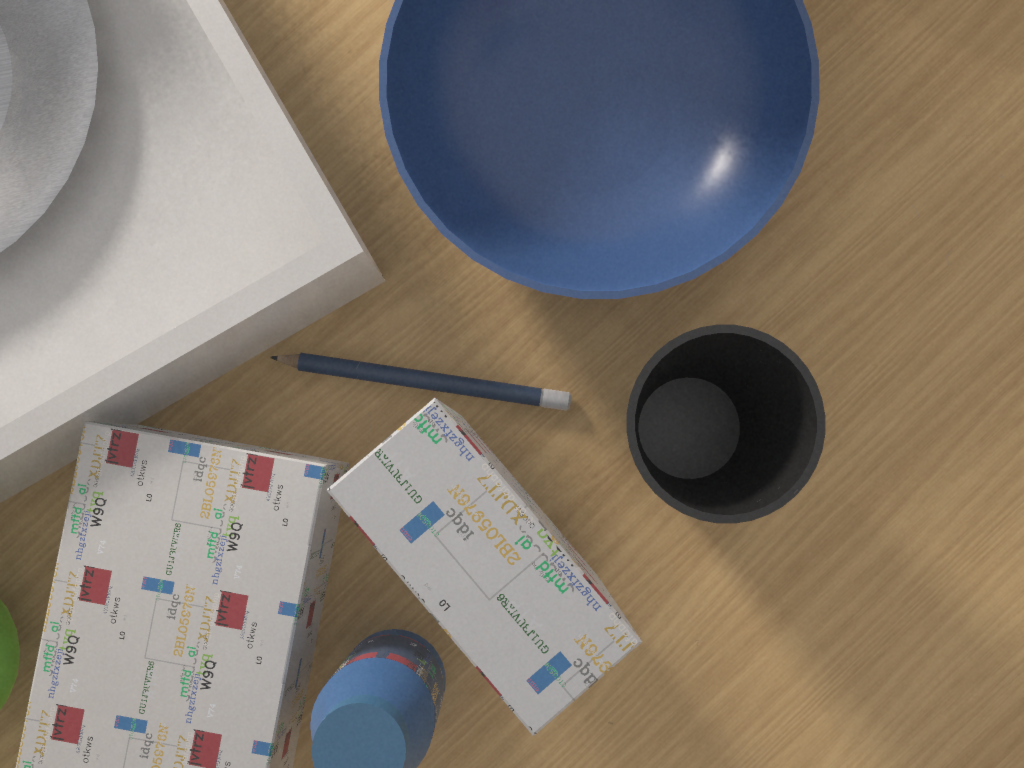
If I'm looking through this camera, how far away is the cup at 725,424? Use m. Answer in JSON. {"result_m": 0.49}
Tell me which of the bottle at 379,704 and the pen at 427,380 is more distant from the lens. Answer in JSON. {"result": "pen"}
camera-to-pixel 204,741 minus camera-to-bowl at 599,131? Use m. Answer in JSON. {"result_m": -0.07}
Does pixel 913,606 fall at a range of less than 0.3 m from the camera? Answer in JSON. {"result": false}
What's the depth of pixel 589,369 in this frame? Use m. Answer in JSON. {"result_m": 0.50}
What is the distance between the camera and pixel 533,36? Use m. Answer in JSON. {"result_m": 0.50}
